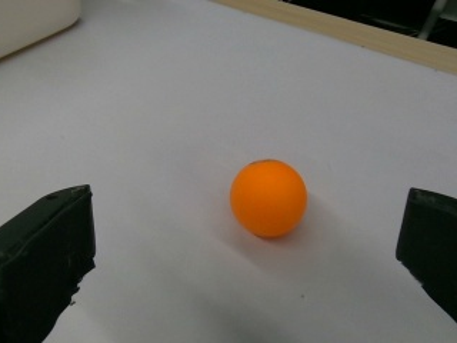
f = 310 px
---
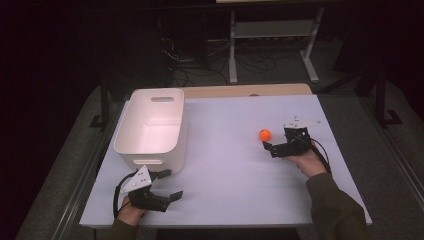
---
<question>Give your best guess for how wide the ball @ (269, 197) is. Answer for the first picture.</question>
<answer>The ball @ (269, 197): about 3.8 cm.</answer>
